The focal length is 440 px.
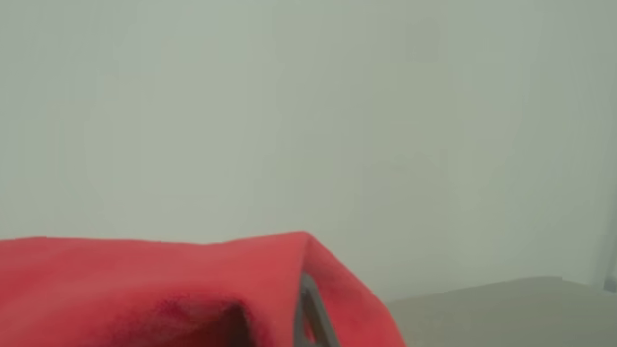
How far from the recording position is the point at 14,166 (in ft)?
1.992

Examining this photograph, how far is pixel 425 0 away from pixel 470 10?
0.122m

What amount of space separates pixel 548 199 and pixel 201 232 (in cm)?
89.1

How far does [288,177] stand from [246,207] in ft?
0.322

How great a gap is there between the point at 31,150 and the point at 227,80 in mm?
319

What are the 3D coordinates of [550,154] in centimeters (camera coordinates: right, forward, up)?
(61.3, 118.7, 4.4)

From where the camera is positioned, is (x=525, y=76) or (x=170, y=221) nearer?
(x=170, y=221)

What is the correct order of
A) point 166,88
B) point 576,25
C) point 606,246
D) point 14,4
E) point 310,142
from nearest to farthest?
point 14,4, point 166,88, point 310,142, point 606,246, point 576,25

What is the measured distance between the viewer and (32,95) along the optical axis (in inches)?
24.10

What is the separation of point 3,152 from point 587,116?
1.151 meters

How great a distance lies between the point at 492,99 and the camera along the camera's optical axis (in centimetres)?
106.4

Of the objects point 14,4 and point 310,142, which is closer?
point 14,4

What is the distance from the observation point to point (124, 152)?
0.684 metres

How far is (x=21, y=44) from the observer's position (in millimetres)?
601

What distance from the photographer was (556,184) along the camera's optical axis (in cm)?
114.2

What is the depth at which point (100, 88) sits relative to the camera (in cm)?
65.7

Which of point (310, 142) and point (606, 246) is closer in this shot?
point (310, 142)

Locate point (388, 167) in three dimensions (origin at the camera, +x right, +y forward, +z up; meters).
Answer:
(0.162, 0.943, 0.011)

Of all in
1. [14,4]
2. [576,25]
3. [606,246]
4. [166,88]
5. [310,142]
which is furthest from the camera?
[576,25]

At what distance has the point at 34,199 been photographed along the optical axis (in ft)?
2.043

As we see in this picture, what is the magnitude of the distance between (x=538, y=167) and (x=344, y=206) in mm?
597

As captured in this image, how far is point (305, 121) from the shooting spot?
0.834 m

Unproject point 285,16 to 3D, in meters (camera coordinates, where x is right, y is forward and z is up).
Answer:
(-0.043, 0.792, 0.261)
